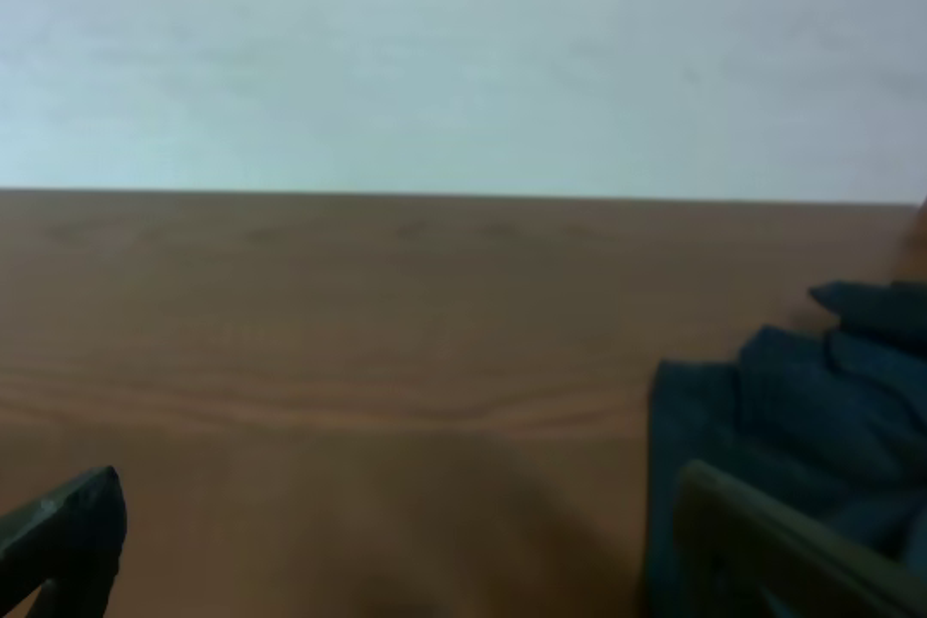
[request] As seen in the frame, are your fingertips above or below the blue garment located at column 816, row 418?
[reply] below
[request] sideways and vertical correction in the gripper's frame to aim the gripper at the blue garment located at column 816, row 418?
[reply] 0.22 meters right; 0.10 meters down
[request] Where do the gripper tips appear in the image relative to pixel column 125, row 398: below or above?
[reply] below
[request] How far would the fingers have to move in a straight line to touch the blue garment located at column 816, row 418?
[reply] 0.29 meters
